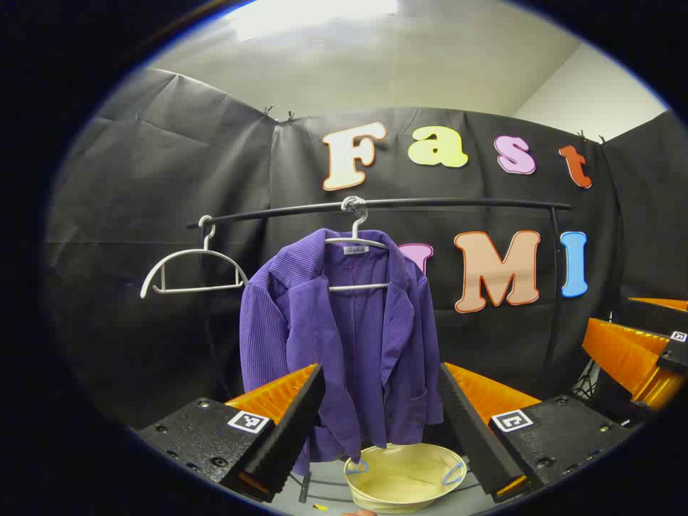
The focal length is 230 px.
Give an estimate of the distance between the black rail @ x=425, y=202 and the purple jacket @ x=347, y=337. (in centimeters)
Somewhere around 31.5 cm.
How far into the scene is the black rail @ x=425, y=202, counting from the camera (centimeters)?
Roughly 38.9 cm from the viewpoint.
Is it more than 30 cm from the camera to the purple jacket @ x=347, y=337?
yes
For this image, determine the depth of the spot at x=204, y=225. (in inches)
The spot at x=204, y=225 sits about 17.9 in away.
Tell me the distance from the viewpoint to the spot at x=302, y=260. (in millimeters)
Looks like 329 mm.
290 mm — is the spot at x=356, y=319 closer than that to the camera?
no
